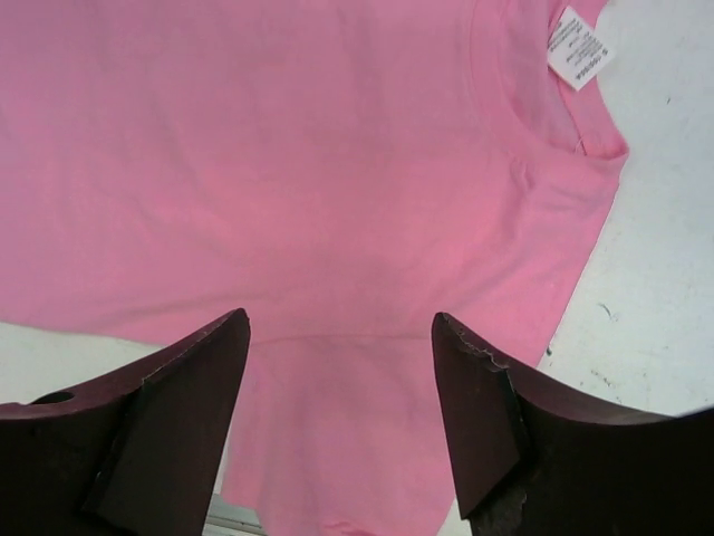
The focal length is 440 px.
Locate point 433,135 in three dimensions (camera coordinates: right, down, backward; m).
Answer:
(0.048, -0.089, -0.278)

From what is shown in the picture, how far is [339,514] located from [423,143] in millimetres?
256

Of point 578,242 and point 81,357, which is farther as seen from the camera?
point 81,357

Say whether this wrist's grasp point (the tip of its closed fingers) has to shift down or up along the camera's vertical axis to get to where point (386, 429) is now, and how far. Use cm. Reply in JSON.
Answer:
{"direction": "down", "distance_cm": 8.8}

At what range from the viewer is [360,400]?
293mm

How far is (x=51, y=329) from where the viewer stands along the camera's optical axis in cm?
30.0

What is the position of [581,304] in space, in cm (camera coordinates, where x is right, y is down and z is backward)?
(14.7, 1.9, -28.4)

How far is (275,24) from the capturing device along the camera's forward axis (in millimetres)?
276

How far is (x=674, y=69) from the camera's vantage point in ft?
0.88

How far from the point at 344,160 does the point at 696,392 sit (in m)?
0.28

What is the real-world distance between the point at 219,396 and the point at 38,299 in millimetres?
255

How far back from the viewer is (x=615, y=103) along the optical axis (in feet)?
0.90

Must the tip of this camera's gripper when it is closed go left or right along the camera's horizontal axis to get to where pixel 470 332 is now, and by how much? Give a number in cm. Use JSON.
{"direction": "right", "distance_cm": 3.8}

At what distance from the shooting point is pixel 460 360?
113mm

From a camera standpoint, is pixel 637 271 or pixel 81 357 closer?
pixel 637 271

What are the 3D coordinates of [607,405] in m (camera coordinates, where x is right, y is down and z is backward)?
(0.043, 0.022, -0.074)

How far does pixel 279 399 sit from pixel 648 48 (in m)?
0.33

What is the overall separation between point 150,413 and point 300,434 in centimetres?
23.1

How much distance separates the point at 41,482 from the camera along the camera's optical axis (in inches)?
2.23

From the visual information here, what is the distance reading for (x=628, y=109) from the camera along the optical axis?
27.3cm

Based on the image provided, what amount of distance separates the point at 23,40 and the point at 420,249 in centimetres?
29.3

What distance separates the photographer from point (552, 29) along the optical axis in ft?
0.89

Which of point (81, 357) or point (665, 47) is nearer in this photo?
point (665, 47)

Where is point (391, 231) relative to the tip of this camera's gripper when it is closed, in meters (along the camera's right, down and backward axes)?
(0.028, -0.044, -0.134)

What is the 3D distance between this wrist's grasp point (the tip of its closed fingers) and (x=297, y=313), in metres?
0.14
